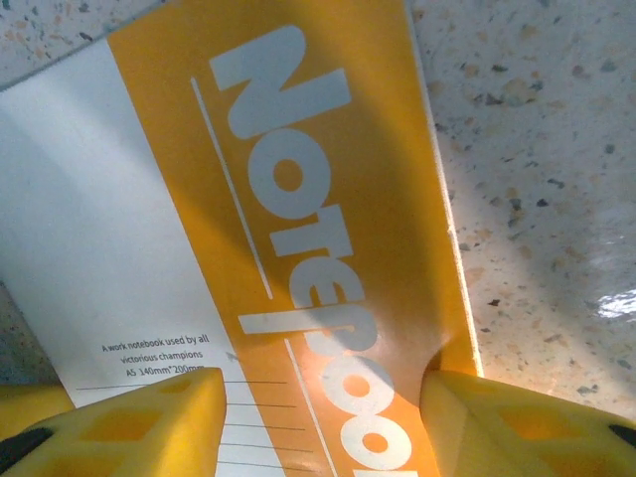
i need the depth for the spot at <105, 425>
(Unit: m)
0.069 meters
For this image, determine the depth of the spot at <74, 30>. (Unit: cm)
8.6 centimeters
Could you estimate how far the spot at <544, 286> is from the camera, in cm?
7.4 centimeters
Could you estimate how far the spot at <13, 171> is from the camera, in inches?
4.3 inches
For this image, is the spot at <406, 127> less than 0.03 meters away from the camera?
no
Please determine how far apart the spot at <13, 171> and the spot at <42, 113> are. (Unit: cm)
2.3 centimeters
